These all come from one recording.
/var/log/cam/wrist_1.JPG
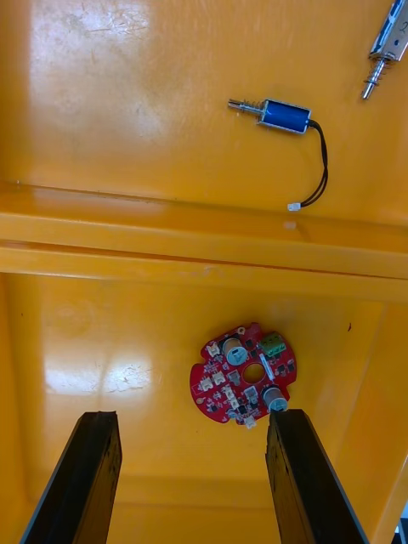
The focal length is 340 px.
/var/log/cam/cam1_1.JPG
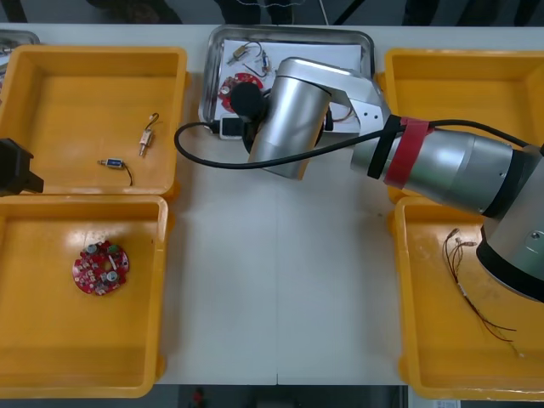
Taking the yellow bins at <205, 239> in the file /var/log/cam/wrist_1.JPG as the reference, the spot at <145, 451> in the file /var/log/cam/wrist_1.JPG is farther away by 5.1 inches.
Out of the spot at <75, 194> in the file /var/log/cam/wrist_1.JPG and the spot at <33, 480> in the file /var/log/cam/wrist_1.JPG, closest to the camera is the spot at <75, 194> in the file /var/log/cam/wrist_1.JPG.
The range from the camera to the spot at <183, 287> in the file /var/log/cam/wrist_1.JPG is 10.1 inches.
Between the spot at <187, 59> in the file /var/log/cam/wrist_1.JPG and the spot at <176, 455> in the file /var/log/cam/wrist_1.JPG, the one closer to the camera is the spot at <187, 59> in the file /var/log/cam/wrist_1.JPG.
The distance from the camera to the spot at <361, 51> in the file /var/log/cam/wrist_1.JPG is 8.2 inches.
